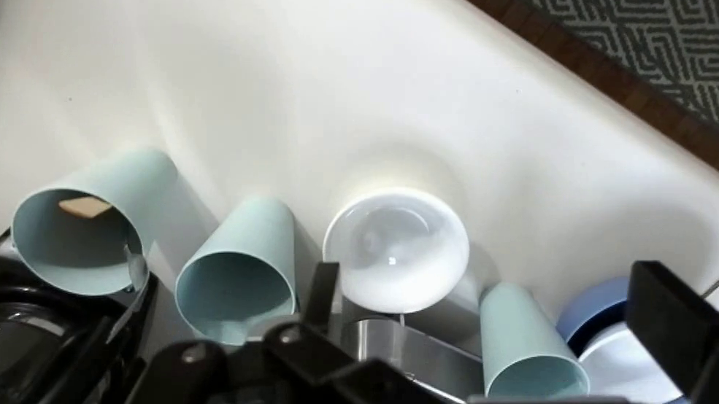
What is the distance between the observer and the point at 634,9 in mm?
1283

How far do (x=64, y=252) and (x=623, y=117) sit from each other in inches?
18.64

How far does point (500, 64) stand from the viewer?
0.44 m

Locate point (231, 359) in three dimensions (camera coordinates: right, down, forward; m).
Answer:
(-0.027, 0.033, 0.113)

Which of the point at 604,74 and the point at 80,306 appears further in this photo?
the point at 604,74

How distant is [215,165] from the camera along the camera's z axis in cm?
49.4

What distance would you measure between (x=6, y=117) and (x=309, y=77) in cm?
26.3

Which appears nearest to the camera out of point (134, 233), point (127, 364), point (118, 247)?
point (134, 233)

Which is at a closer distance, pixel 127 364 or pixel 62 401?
pixel 62 401

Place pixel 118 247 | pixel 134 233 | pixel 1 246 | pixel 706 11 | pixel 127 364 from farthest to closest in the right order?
1. pixel 706 11
2. pixel 127 364
3. pixel 1 246
4. pixel 118 247
5. pixel 134 233

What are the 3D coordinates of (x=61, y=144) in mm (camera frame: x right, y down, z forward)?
(-262, -50, 488)

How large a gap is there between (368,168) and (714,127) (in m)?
1.32

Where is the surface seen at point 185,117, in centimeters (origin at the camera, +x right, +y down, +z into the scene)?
(-15.0, -7.3, 47.4)

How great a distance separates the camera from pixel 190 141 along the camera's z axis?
0.48 meters

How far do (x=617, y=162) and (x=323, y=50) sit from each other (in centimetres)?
28.1

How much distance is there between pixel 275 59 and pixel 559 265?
337mm

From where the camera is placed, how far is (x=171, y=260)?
54.4 cm

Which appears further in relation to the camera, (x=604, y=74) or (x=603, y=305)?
(x=604, y=74)

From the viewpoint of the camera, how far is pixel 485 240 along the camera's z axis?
0.52 metres

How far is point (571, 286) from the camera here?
0.54 metres

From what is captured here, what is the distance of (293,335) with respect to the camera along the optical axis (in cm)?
11.4

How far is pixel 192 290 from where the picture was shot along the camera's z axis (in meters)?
0.42

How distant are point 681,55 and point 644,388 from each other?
3.552ft
